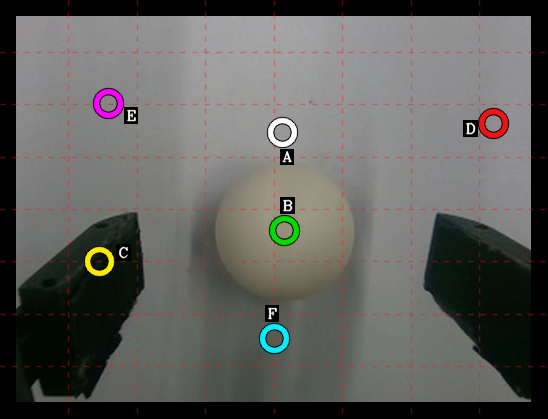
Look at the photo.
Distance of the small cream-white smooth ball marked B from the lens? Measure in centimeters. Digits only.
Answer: 9.1
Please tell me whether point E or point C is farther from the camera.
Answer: point E
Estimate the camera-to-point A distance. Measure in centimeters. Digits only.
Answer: 12.6
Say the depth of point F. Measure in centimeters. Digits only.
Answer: 13.0
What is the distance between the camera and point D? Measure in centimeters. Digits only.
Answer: 13.2
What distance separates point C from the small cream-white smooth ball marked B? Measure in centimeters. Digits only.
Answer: 4.4
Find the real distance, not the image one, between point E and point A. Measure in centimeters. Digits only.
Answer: 6.2
